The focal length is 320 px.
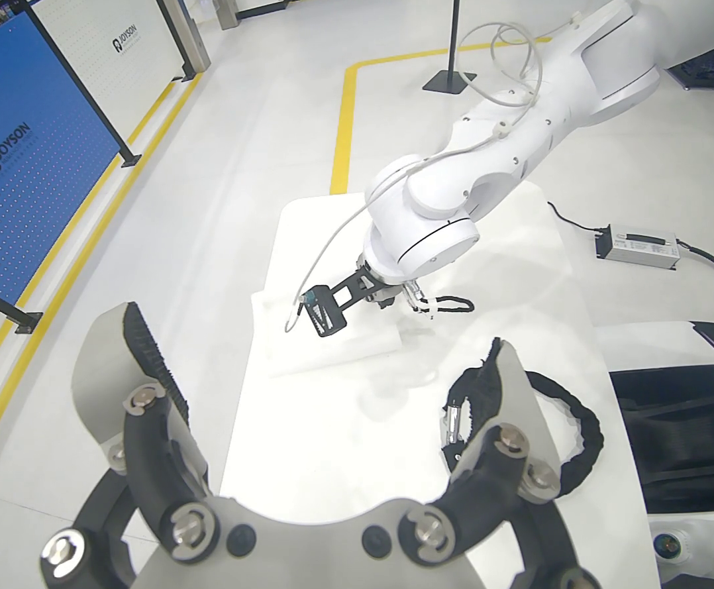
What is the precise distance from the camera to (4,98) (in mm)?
1411

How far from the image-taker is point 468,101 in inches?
86.96

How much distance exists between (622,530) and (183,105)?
3.808 m

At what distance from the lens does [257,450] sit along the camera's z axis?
478 mm

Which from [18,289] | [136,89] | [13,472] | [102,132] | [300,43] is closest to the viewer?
[13,472]

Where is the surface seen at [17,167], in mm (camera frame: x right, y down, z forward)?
(-1894, -737, 1492)

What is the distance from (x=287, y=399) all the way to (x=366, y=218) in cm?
44.8

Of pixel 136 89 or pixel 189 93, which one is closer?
pixel 136 89

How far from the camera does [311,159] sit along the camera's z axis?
2050 mm

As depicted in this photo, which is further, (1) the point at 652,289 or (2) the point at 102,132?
(2) the point at 102,132

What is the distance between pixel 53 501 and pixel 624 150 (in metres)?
3.083

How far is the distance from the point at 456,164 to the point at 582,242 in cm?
146.4

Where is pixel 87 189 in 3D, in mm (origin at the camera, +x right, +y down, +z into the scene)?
(-1874, -749, 1984)

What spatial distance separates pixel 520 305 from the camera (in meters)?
0.594

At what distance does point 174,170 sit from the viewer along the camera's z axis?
2.219m

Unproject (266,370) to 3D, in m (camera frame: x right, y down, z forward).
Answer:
(-0.154, 0.130, 0.523)

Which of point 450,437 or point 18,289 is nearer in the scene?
point 450,437

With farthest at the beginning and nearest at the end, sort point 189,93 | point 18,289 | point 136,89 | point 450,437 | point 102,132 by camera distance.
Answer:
point 189,93 > point 136,89 > point 102,132 > point 18,289 > point 450,437

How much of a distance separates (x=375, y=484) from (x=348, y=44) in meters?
3.721

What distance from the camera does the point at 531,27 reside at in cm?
275.9

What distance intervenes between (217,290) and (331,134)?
1.359 m

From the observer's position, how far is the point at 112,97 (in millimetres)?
2207

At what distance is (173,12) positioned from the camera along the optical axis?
9.291ft
